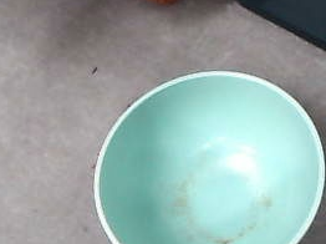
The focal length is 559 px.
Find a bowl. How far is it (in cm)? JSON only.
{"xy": [209, 178], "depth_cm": 34.5}
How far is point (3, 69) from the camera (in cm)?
44.2
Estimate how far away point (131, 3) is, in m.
0.425
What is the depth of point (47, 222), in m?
0.375
